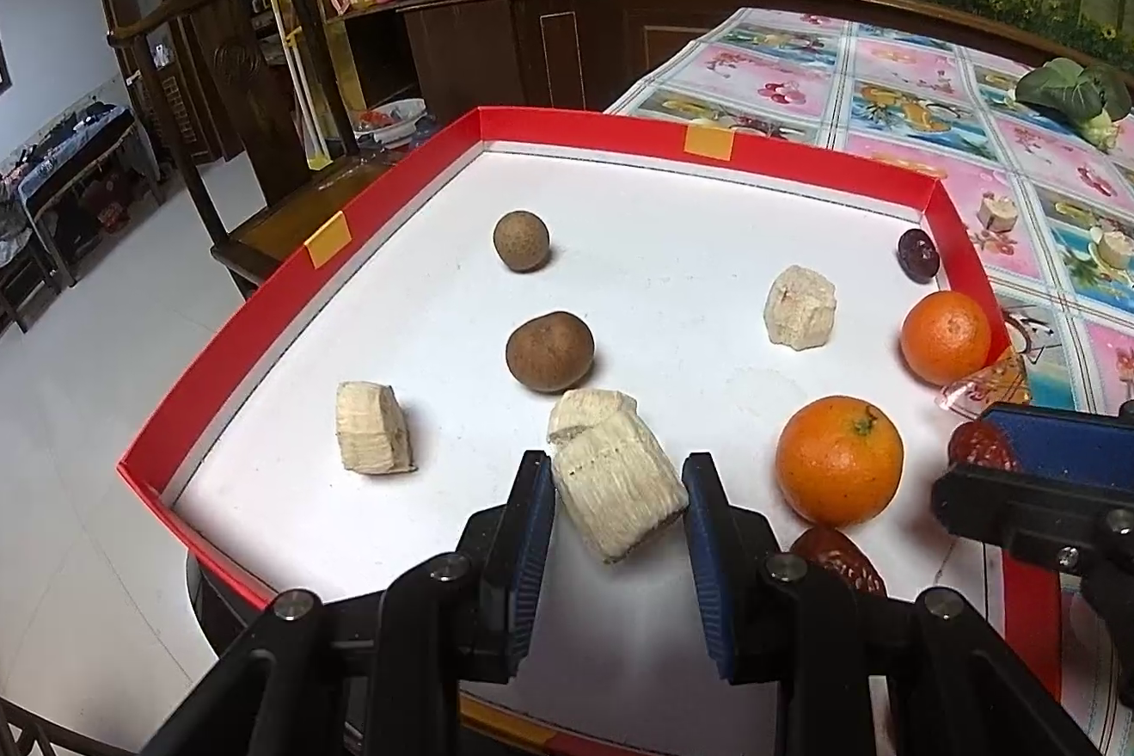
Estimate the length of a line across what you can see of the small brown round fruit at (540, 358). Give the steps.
Real span ≈ 2.5 cm
Opposite edges: (514, 376), (588, 327)
Span in the image = sqrt((588 - 514)^2 + (376 - 327)^2) = 89 px
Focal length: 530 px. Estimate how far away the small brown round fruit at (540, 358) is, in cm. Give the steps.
Depth = focal length * real span / span in the image = 530 * 2.5 / 89 = 14.9 cm
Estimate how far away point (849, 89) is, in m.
0.397
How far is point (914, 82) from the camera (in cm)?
42.7
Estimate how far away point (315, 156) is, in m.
1.704
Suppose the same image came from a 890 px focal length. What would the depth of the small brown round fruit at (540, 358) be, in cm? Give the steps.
Depth = focal length * real span / span in the image = 890 * 2.5 / 89 = 25.0 cm
